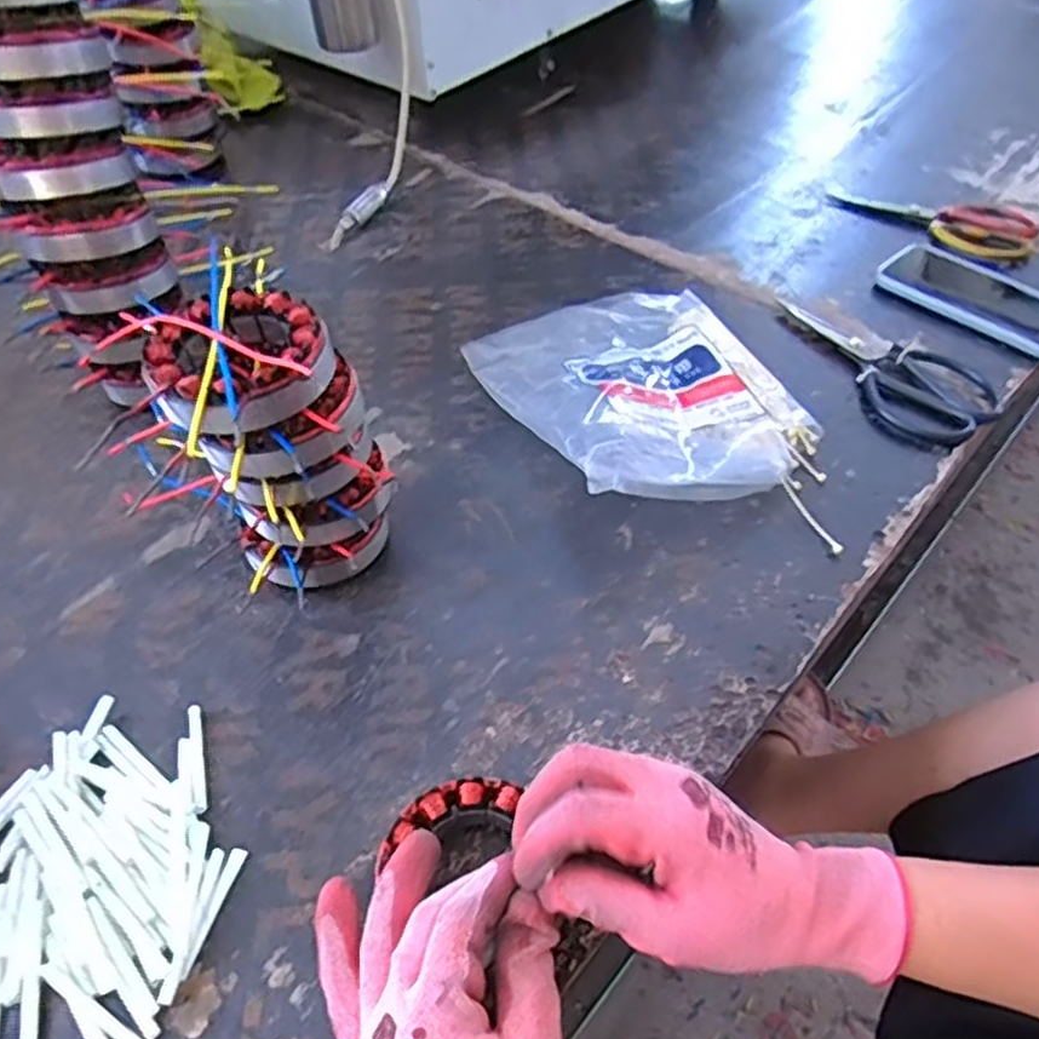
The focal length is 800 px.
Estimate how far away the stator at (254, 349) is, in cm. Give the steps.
Edges: (142, 362), (335, 362)
Actual size ≈ 9.5 cm
Apparent size = 335 - 142 = 193 px
Depth = focal length * actual size / apparent size = 800 * 9.5 / 193 = 39.4 cm
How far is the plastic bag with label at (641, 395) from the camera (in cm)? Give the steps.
Edges: (487, 395), (793, 397)
Actual size ≈ 22.3 cm
Apparent size = sqrt((793 - 487)^2 + (397 - 395)^2) = 306 px
Depth = focal length * actual size / apparent size = 800 * 22.3 / 306 = 58.3 cm
